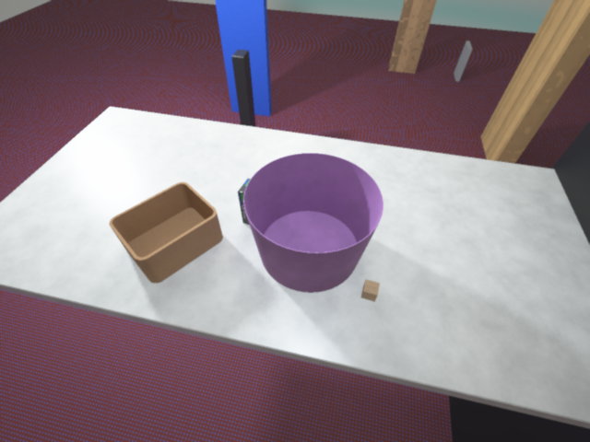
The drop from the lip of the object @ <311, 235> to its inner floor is 0.16 m.
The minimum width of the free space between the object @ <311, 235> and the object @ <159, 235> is 0.08 m.
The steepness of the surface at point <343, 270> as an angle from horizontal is 83 degrees.
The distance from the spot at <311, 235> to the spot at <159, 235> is 0.35 m.
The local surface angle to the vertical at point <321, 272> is 6 degrees.
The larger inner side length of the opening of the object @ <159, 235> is 0.17 m.
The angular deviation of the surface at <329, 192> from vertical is 6 degrees.
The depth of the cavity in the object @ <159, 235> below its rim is 0.08 m.
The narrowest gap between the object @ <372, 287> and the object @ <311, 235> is 0.03 m.
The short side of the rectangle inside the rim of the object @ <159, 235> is 0.13 m.
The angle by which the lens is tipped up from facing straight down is 40 degrees.
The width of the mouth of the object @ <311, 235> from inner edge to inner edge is 0.25 m.
